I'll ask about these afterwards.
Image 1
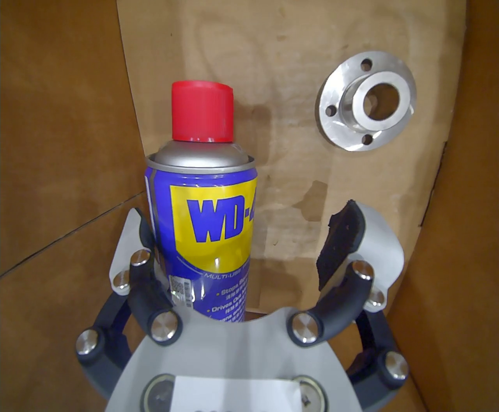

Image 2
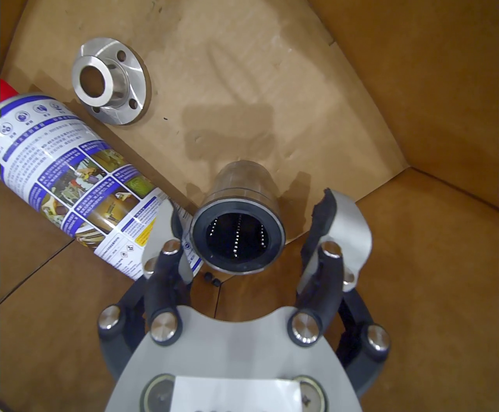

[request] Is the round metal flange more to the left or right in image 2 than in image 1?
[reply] left
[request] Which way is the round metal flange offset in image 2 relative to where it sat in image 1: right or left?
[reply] left
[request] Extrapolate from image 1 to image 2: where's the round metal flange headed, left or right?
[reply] left
